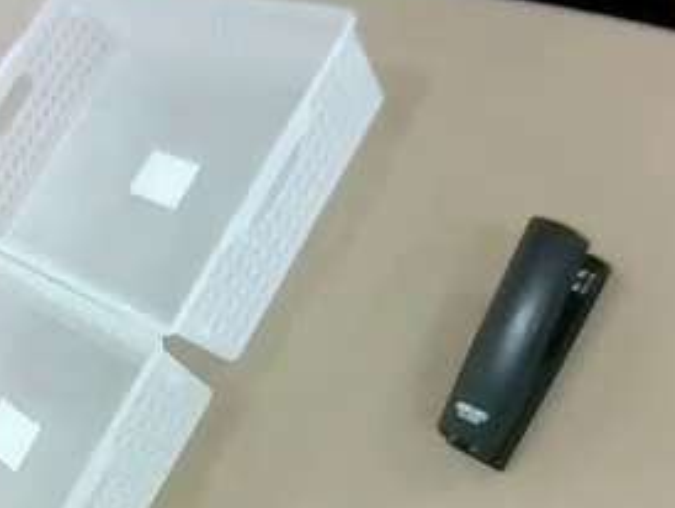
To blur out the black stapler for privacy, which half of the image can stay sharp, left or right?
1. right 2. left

2. left

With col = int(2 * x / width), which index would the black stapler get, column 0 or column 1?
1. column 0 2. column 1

2. column 1

